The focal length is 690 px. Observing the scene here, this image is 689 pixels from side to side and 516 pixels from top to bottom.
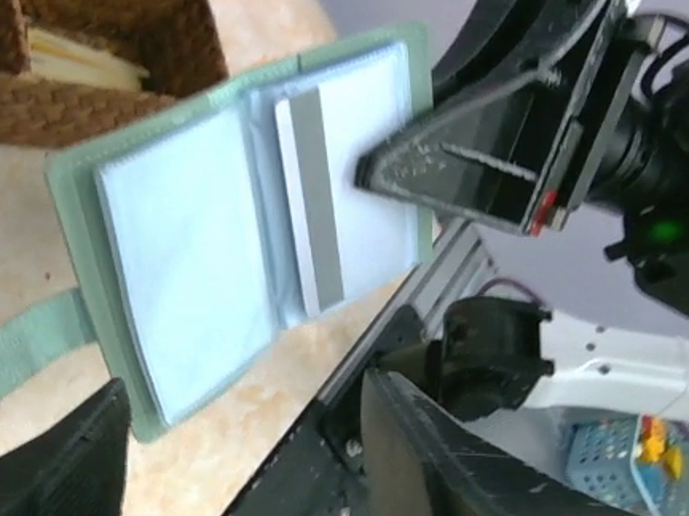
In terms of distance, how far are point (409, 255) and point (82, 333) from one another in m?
0.15

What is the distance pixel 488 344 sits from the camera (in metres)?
0.53

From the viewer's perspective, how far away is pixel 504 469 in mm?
103

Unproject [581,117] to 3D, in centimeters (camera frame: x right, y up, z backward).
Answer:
(9.6, 5.8, -30.4)

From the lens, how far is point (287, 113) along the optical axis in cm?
23.2

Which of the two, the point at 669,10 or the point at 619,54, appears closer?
the point at 619,54

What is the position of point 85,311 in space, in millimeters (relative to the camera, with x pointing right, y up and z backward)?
(-77, -16, -196)

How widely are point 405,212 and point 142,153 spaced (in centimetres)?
12.6

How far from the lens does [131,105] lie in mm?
406

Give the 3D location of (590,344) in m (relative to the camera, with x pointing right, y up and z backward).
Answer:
(0.182, -0.066, -0.540)

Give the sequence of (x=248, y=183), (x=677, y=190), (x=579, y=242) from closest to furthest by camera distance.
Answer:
1. (x=248, y=183)
2. (x=677, y=190)
3. (x=579, y=242)

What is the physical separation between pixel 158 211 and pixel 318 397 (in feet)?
1.27

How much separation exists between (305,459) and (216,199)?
13.88 inches

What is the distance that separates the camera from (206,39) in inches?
18.82

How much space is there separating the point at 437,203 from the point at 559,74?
0.07m

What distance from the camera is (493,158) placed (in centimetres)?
29.5

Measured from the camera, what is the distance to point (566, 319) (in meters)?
0.55

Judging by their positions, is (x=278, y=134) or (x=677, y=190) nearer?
(x=278, y=134)

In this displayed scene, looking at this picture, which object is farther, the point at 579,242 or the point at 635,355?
the point at 579,242

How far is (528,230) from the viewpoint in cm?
29.8

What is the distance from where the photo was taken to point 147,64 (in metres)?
0.52

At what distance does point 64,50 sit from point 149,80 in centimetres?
7.0

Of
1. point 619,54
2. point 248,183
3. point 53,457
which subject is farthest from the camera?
point 619,54
